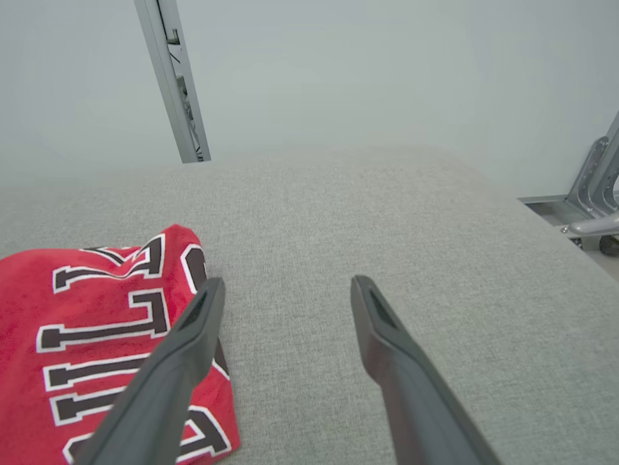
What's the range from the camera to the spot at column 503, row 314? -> About 217 mm.
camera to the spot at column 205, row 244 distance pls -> About 272 mm.
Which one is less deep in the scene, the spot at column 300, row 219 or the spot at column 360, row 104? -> The spot at column 300, row 219.
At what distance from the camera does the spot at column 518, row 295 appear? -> About 232 mm.
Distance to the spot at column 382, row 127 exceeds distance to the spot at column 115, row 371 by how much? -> About 583 mm.
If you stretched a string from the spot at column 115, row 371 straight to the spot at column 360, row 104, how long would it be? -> About 674 mm.
